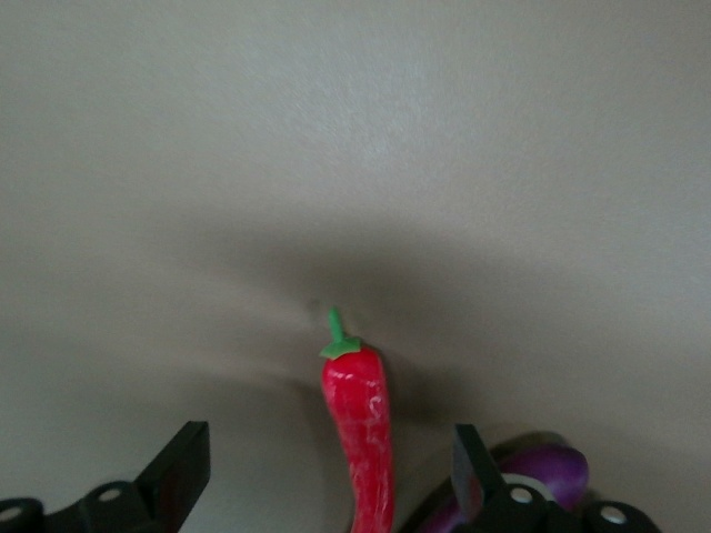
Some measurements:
Not the pixel distance, the real one: how far is the chili pepper at <358, 439> from pixel <134, 100>? Round it.
Answer: 19 cm
From where this photo was taken, how far away is the chili pepper at <358, 439>? Round it.
Answer: 21 cm
Distance of pixel <579, 78> relative to pixel <351, 91>? Round it.
Answer: 10 cm
Depth to pixel <134, 100>, please. Round it.
Answer: 20 cm
